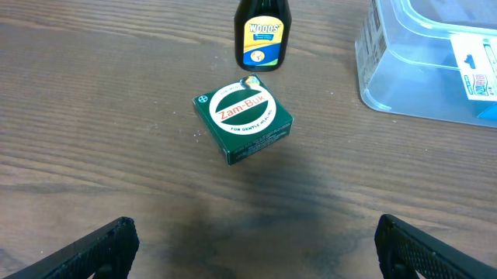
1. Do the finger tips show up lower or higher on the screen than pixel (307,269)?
Higher.
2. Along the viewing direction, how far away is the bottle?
Around 21.9 centimeters.
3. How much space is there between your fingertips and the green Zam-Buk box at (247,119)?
Around 12.5 centimeters.
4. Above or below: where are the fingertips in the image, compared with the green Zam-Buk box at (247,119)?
Below.
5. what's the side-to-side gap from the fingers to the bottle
Right by 1.1 centimeters.
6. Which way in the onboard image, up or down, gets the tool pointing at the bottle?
Up.
